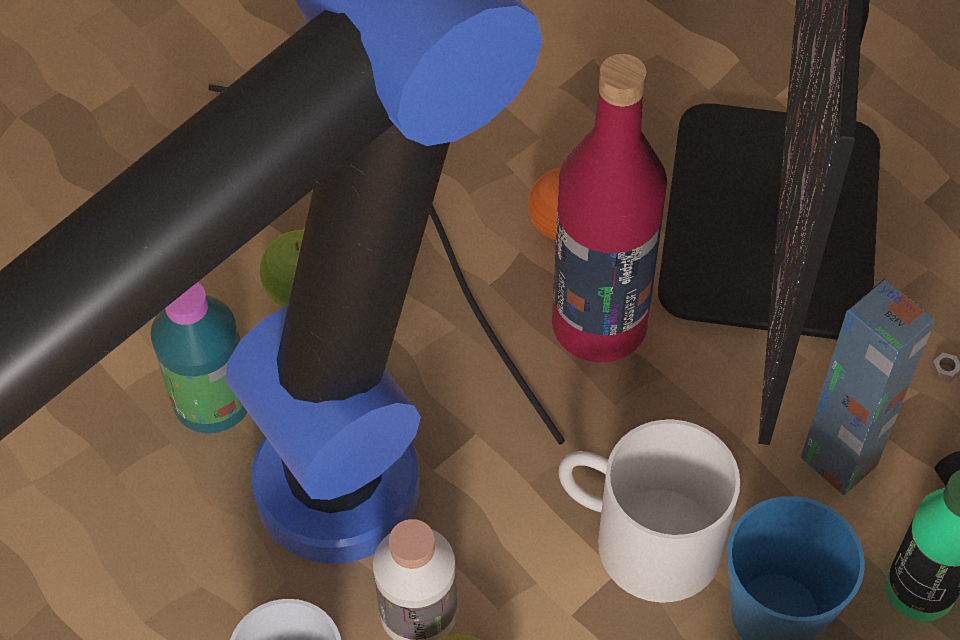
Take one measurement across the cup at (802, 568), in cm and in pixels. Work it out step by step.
Actual size ≈ 9.3 cm
Edge pixels: (728, 568), (863, 568)
Size in pixels = 863 - 728 = 135 px
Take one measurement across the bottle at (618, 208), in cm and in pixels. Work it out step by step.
Actual size ≈ 7.3 cm
Edge pixels: (558, 204), (662, 211)
Size in pixels = √((662 - 558)² + (211 - 204)²) = 104 px
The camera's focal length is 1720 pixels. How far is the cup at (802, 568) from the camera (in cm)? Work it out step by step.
Distance from the camera = focal length · actual size / size in pixels = 1720 · 9.3 / 135 = 118.5 cm
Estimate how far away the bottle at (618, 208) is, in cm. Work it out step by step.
Distance from the camera = focal length · actual size / size in pixels = 1720 · 7.3 / 104 = 120.7 cm
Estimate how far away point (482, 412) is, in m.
1.32
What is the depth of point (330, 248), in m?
1.02
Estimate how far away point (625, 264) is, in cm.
123.3
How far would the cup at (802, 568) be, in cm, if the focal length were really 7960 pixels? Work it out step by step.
Distance from the camera = focal length · actual size / size in pixels = 7960 · 9.3 / 135 = 548.4 cm
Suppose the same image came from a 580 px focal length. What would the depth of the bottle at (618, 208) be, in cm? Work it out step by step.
Distance from the camera = focal length · actual size / size in pixels = 580 · 7.3 / 104 = 40.7 cm
